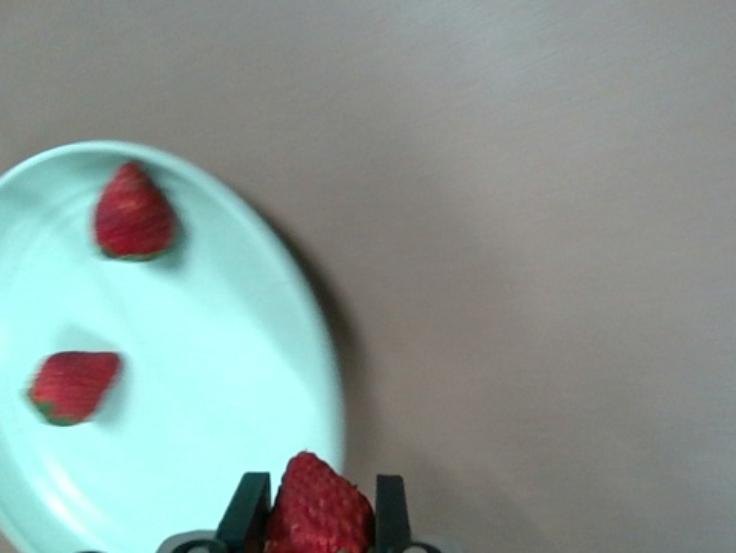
[INFO] closer: the pale mint-green plate located at (217, 378) or the red strawberry located at (319, 527): the red strawberry
[INFO] the spot at pixel (46, 90) / the pale mint-green plate located at (217, 378) distance: 14.6 cm
[INFO] d(the red strawberry located at (319, 527), the spot at pixel (23, 105)): 23.4 cm
